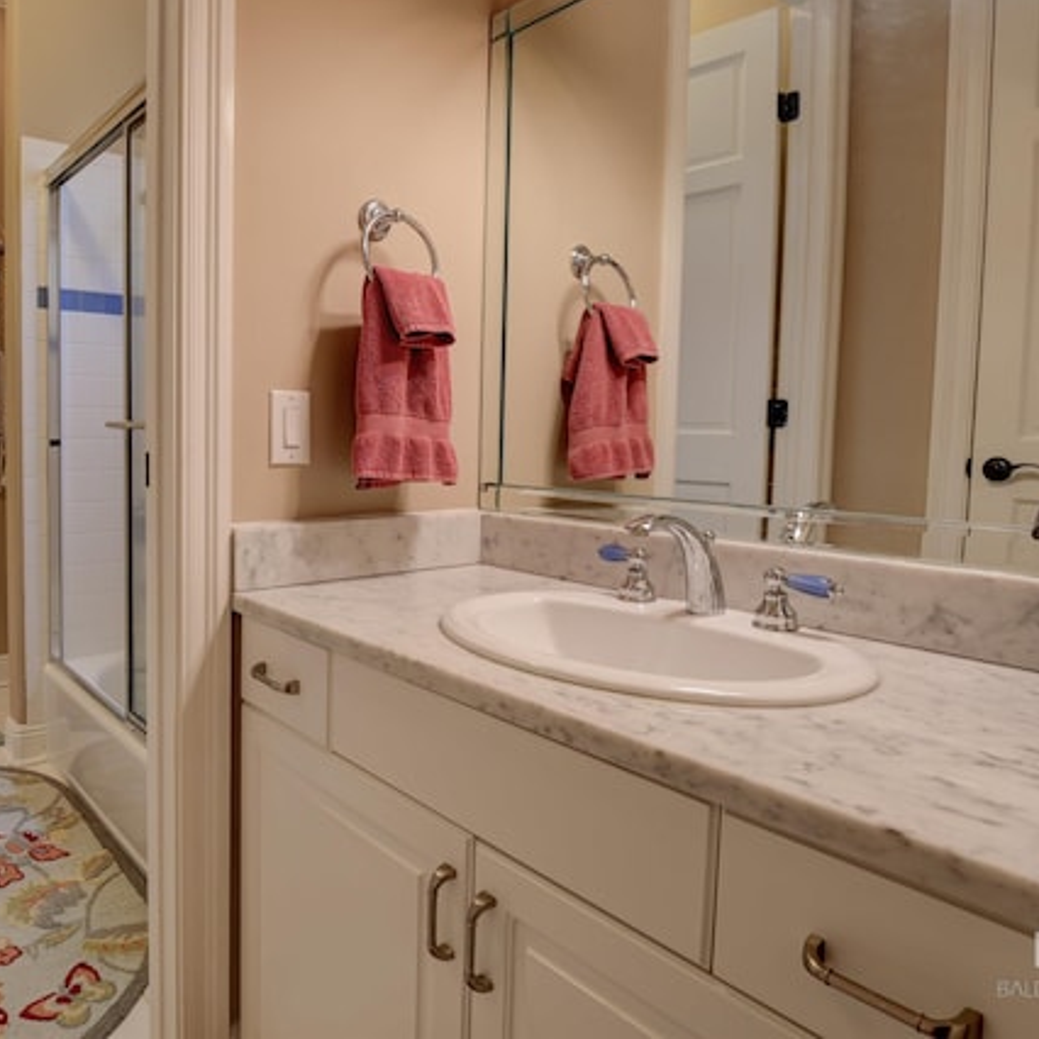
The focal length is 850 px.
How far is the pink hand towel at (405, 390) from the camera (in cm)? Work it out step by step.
Opposite edges: (405, 270), (405, 484)
Real size ≈ 32.7 cm
Apparent size = 484 − 270 = 214 px
Depth = focal length × real size / apparent size = 850 × 32.7 / 214 = 129.9 cm
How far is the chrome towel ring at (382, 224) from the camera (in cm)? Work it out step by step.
Opposite edges: (360, 246), (435, 246)
Real size ≈ 12.0 cm
Apparent size = 435 − 360 = 75 px
Depth = focal length × real size / apparent size = 850 × 12.0 / 75 = 136.0 cm
